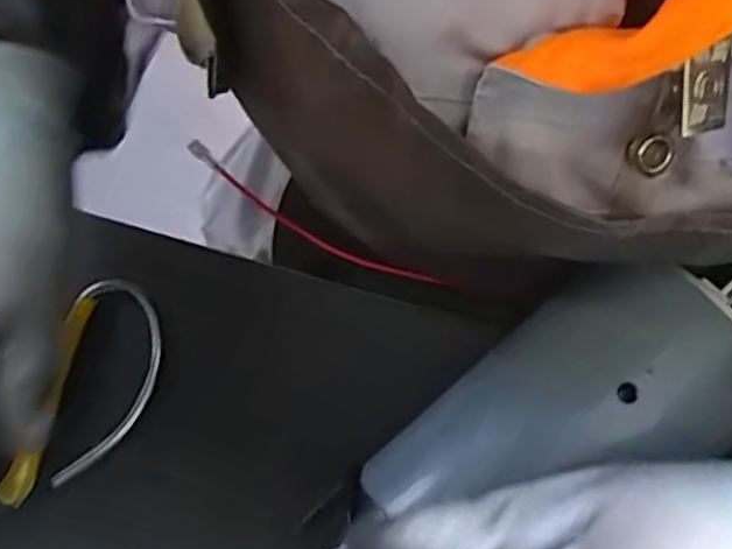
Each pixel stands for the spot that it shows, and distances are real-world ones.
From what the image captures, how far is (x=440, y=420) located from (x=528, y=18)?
5.40 inches

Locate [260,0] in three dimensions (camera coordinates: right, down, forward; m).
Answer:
(-0.026, -0.069, 0.181)

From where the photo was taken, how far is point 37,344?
0.261 metres

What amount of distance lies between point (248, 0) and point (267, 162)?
0.750ft

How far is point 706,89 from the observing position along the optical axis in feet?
0.480

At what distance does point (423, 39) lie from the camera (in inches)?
6.84

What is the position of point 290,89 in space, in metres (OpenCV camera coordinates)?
(-0.020, -0.051, 0.198)

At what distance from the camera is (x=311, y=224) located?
36.9 cm

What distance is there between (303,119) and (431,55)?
4.5 centimetres

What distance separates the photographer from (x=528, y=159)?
18.5 centimetres

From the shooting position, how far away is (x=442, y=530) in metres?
0.165

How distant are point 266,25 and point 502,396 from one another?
0.139m

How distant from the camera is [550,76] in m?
0.152

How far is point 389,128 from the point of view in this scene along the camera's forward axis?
0.575ft

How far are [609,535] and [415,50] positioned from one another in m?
0.122

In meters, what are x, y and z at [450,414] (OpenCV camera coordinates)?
(0.030, 0.049, 0.244)

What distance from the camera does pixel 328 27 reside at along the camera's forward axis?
0.171 m
